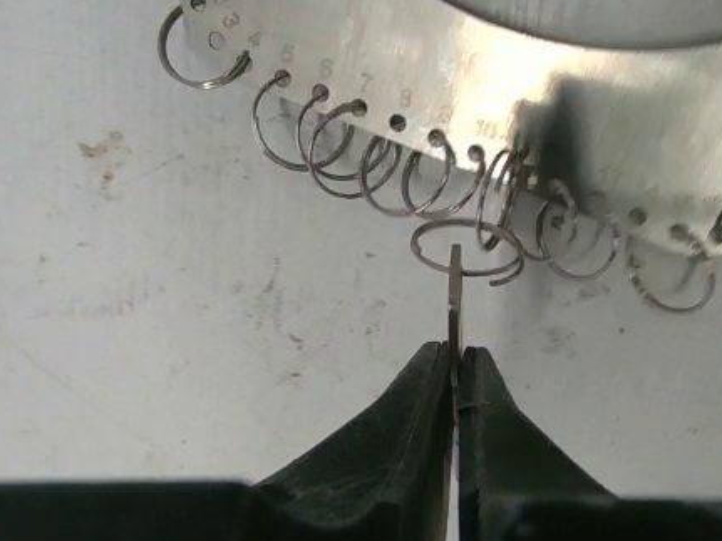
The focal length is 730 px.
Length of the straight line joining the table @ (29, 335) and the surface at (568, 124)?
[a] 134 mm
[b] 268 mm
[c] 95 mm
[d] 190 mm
d
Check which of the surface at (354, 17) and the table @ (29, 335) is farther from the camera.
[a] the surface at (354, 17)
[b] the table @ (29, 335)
b
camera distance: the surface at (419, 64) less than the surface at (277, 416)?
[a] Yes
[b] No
a
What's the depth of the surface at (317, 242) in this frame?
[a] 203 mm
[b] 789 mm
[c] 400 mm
a
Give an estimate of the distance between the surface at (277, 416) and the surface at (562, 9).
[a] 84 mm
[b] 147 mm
b
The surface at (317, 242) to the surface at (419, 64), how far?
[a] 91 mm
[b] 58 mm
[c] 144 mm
b
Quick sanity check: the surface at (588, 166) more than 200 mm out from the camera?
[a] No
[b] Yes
a
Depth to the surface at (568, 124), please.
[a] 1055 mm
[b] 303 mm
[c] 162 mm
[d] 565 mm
c
